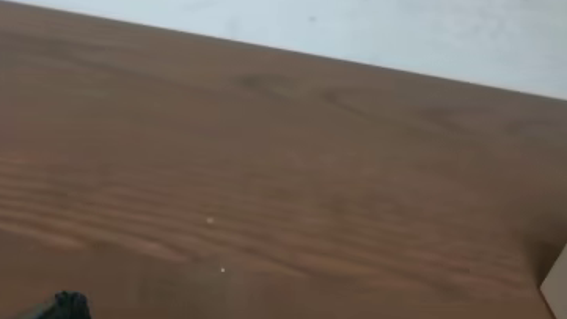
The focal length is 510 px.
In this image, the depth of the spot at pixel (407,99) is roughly 55.2 cm.
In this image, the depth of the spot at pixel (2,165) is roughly 36.9 cm.
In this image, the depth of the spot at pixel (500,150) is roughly 49.4 cm.
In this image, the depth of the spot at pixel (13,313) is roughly 27.7 cm.
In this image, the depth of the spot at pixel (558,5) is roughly 55.2 cm.
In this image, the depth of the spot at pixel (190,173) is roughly 39.4 cm.
